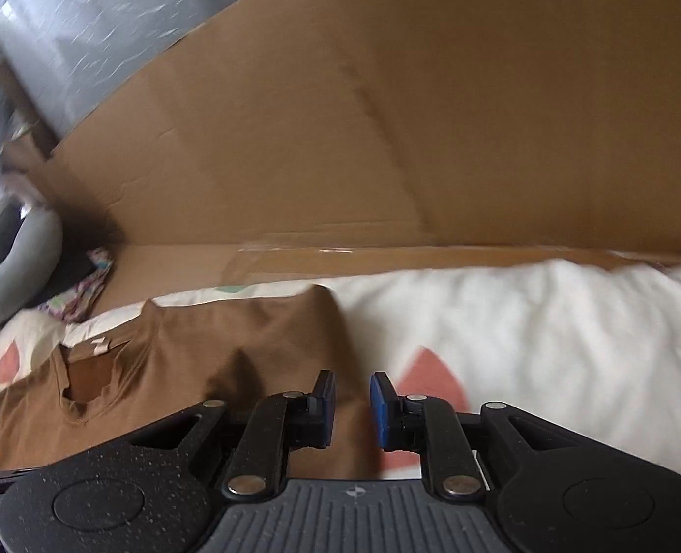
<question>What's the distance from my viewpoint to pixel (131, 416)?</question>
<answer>26.3 cm</answer>
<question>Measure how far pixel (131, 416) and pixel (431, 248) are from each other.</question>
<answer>29.2 cm</answer>
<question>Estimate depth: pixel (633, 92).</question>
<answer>11.4 cm</answer>
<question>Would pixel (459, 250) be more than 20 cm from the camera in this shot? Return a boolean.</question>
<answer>true</answer>
